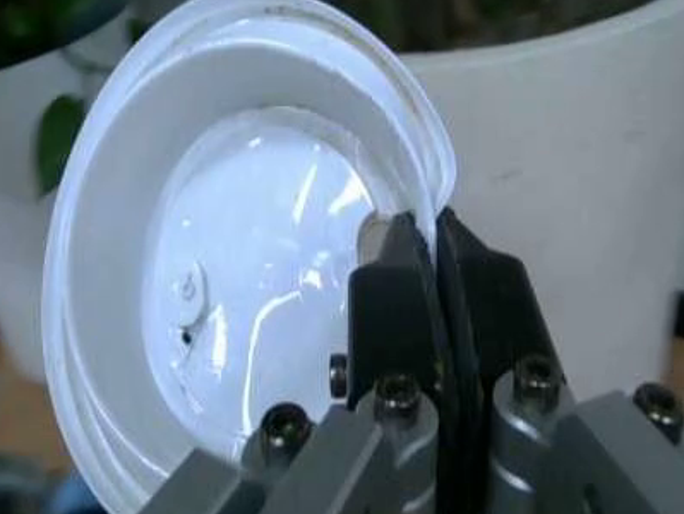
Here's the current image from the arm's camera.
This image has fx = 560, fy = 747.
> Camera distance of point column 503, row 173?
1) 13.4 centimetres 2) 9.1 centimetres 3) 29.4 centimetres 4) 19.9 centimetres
3) 29.4 centimetres
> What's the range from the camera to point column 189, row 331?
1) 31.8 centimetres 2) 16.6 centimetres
2) 16.6 centimetres
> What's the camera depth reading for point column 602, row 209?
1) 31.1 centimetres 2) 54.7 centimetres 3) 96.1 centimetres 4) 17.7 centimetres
1) 31.1 centimetres
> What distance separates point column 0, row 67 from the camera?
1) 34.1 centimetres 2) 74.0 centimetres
2) 74.0 centimetres
